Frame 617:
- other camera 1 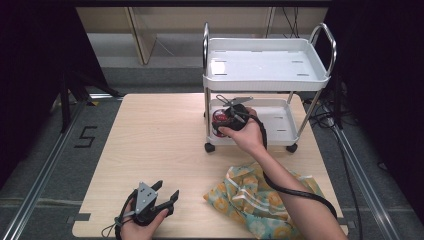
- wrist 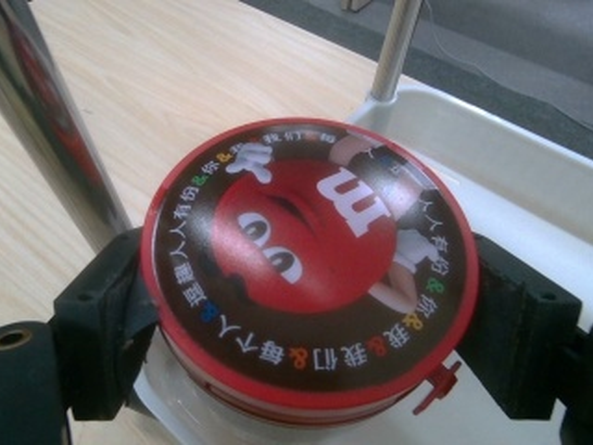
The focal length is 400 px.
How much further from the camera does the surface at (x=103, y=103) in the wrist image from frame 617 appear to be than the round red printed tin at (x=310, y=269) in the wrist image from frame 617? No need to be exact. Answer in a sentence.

That's about 230 millimeters.

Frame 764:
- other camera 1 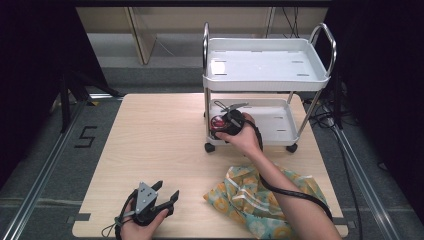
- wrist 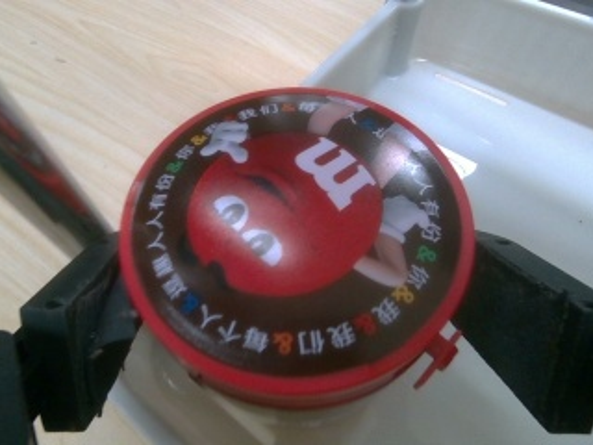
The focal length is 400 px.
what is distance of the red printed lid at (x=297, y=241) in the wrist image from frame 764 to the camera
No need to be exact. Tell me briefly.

Somewhere near 76 millimeters.

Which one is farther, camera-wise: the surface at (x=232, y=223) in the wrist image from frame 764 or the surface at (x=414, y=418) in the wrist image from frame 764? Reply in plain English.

The surface at (x=414, y=418) in the wrist image from frame 764, by depth.

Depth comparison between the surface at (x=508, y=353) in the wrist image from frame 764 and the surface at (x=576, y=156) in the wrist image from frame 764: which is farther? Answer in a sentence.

The surface at (x=576, y=156) in the wrist image from frame 764 is deeper.

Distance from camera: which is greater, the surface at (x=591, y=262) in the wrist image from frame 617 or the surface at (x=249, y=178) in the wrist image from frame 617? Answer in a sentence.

My answer is the surface at (x=591, y=262) in the wrist image from frame 617.

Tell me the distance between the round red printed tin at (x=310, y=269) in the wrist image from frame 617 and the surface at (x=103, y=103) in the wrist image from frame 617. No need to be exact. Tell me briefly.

Just about 298 millimeters.

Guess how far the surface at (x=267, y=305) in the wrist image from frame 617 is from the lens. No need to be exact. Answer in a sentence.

That's 73 millimeters.

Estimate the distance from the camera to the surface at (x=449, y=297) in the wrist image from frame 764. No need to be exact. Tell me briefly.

73 millimeters.

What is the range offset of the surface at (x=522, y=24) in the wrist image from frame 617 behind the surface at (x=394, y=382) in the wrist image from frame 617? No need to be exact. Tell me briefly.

Looks like 1407 millimeters.

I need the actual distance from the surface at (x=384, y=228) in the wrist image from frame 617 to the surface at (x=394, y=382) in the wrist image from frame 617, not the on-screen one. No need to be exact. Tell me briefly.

Just about 29 millimeters.

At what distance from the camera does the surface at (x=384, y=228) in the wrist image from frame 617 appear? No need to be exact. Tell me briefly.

Close to 83 millimeters.

